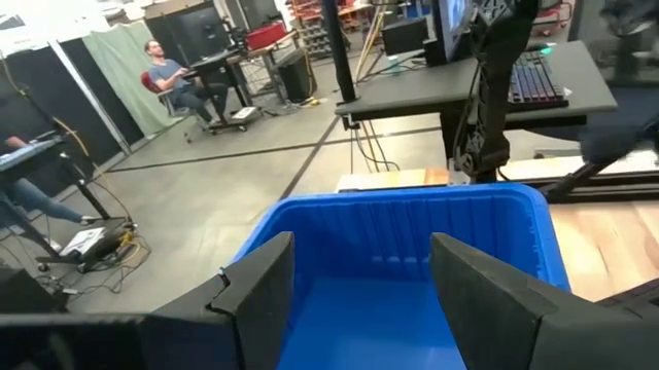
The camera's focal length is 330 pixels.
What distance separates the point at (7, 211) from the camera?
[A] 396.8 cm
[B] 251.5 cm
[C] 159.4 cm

B

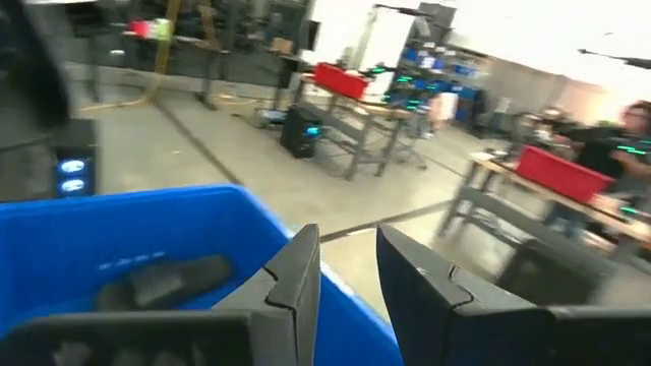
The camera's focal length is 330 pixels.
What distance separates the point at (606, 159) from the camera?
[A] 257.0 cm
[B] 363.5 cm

A

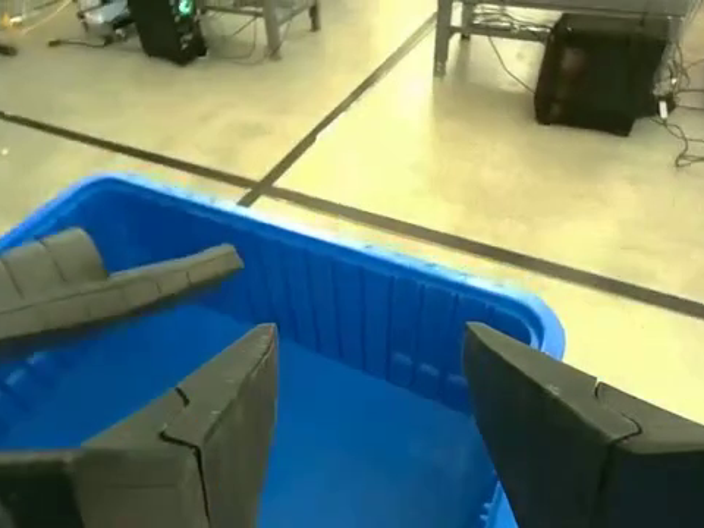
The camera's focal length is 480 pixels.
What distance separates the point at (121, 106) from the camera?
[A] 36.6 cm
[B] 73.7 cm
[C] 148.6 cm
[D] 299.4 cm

D

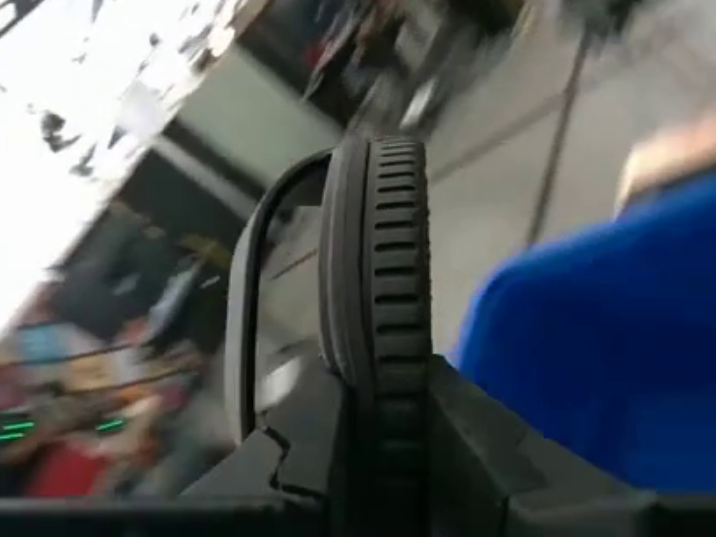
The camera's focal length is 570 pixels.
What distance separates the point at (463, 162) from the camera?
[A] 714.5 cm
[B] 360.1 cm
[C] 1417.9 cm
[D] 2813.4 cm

B

